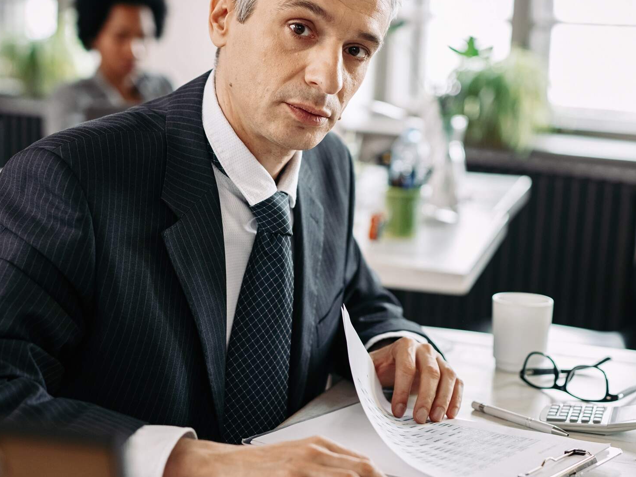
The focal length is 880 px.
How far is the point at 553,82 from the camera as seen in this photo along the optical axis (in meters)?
4.66

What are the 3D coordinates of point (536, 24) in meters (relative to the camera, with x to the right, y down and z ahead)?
(1.17, -1.15, 4.67)

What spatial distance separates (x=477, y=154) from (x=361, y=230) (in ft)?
6.37

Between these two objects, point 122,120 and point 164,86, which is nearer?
point 122,120

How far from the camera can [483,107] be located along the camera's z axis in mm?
4375

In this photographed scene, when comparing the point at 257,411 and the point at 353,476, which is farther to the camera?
the point at 257,411

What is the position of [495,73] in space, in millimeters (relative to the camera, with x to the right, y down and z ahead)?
(874, -815, 4315)

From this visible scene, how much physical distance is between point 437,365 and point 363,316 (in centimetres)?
29

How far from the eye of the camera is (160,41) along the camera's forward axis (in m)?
5.02

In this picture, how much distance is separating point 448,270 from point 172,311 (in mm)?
1225

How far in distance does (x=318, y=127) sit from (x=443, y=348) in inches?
20.6

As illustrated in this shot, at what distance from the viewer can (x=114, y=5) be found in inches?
154

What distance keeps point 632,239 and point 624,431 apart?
3.14 m

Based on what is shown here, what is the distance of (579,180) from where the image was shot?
4.22m

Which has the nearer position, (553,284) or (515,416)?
(515,416)

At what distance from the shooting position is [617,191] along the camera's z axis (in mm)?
4177

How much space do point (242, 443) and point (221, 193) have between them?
0.36 metres

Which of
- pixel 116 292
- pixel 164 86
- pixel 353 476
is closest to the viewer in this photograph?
pixel 353 476

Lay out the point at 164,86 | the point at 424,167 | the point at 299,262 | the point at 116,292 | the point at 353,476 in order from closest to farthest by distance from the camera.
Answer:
the point at 353,476, the point at 116,292, the point at 299,262, the point at 424,167, the point at 164,86

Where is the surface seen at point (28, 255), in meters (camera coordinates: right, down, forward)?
(-0.35, 0.02, 1.08)

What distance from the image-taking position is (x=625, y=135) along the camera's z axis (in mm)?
4513

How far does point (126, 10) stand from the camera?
12.7 ft

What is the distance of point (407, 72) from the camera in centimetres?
501
